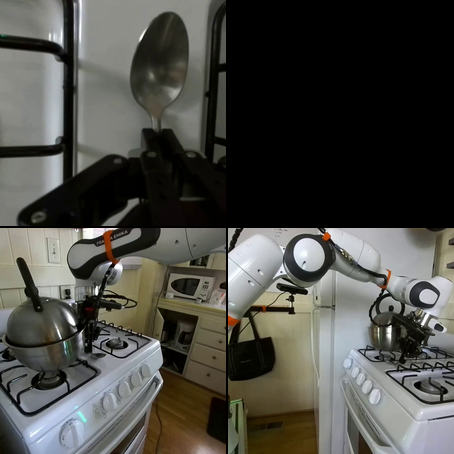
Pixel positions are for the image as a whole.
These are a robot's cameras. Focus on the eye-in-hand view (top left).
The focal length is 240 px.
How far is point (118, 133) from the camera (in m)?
0.169
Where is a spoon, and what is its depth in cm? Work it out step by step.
Location: (161, 60)
Edge pixels: (144, 109), (178, 15)
Span in the image = √((178 - 144)² + (109 - 15)²) = 100 px
Real span ≈ 6.4 cm
Depth = focal length · real span / span in the image = 240 · 6.4 / 100 = 15.4 cm
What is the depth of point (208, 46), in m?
0.187
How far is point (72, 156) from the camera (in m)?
0.164
